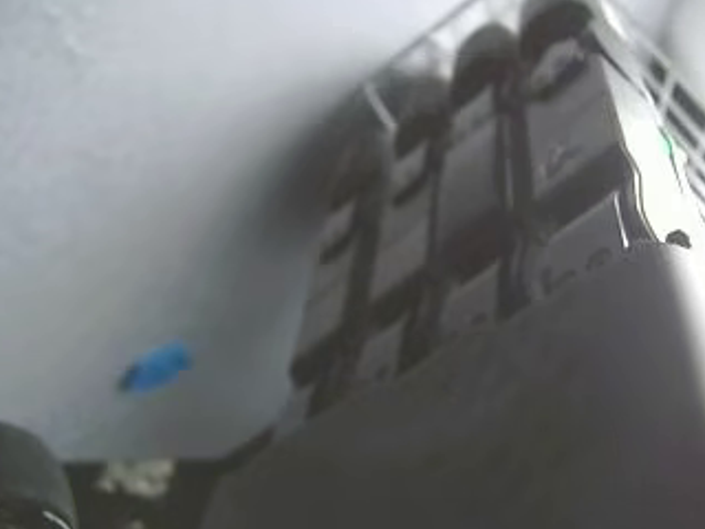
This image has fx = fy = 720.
Would you say the spot at column 9, row 247 or the spot at column 243, row 329 is farther from the camera?
Answer:
spot at column 243, row 329
How far is the spot at column 9, row 247 away from the spot at column 417, row 16 in centimeters? Just the number.
Answer:
22.1
How far does the camera sit from the spot at column 56, row 128 in centimeters? Just the number.
Answer:
28.4
how much further back is the spot at column 58, row 402 compared to the spot at column 146, row 203
Give it in centimeters. Just the number.
Answer:
12.9
Work out how far the spot at column 194, row 45 is from the camera's viewpoint. Give it in centimeters. Just the number.
Answer:
28.8
